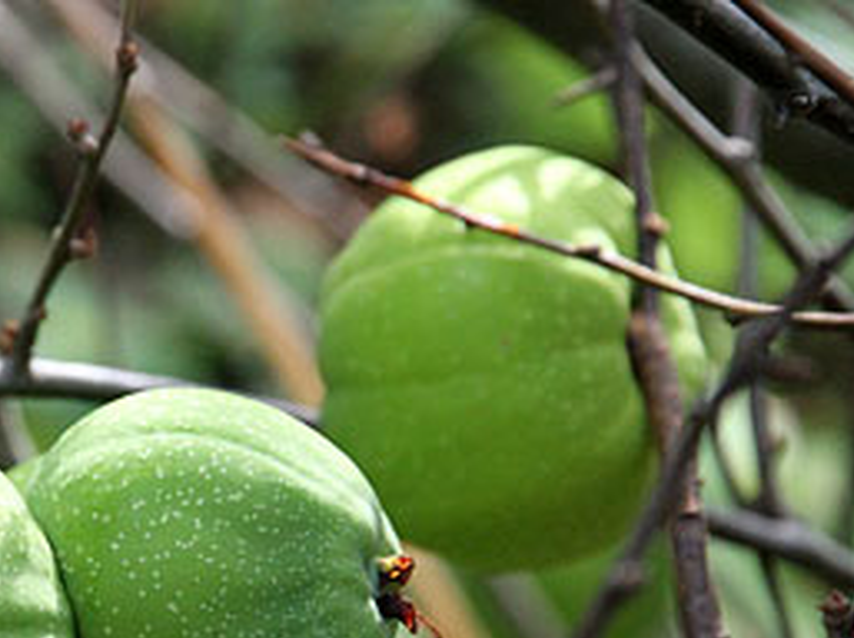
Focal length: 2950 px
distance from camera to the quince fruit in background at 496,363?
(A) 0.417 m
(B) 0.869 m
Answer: (A)
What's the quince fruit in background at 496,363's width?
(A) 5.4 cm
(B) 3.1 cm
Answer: (A)
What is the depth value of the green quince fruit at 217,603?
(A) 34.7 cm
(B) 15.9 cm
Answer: (A)
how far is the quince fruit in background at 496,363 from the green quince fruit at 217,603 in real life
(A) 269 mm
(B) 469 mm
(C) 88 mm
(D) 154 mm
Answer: (C)
